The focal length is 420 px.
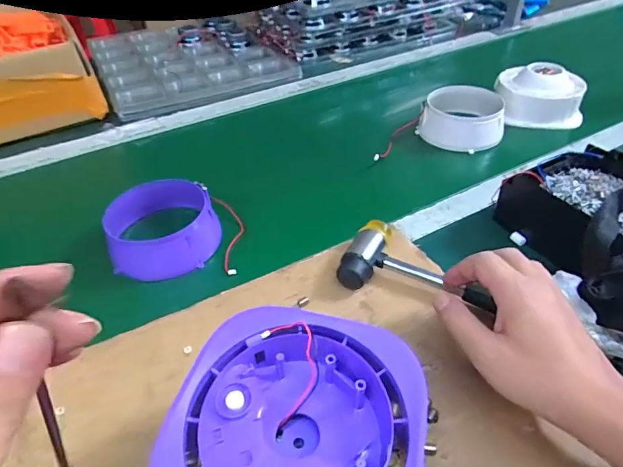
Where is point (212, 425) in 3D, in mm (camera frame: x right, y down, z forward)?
(-55, 106, 230)

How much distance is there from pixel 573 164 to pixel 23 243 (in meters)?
1.07

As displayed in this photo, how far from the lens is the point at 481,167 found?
68.4cm

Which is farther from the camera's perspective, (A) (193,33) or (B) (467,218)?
(A) (193,33)

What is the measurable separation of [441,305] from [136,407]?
10.03 inches

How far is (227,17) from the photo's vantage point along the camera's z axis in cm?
104.9

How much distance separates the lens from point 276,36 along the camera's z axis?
3.107 ft

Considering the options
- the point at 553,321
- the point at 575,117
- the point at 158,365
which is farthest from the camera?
the point at 575,117

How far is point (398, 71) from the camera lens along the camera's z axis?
1.02 meters

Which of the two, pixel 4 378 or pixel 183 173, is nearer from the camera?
pixel 4 378

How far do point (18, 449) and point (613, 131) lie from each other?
0.78 m

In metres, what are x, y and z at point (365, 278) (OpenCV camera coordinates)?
(0.052, 0.043, 0.401)

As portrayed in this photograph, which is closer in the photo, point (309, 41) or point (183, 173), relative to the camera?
point (309, 41)

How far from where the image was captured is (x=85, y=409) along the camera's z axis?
33.1 cm

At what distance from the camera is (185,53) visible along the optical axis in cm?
90.4

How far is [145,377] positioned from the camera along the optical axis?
0.35 metres

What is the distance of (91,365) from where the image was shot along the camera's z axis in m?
0.36

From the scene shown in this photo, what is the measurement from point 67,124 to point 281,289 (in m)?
0.54

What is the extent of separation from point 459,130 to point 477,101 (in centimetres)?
7.8

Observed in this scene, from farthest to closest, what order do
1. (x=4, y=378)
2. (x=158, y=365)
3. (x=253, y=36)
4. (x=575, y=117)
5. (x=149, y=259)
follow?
(x=253, y=36), (x=575, y=117), (x=149, y=259), (x=158, y=365), (x=4, y=378)

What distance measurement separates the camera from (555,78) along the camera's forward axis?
26.00 inches

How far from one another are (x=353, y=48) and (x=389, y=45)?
9.5 centimetres

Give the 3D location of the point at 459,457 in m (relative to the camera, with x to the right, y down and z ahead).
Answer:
(0.106, 0.160, 0.297)
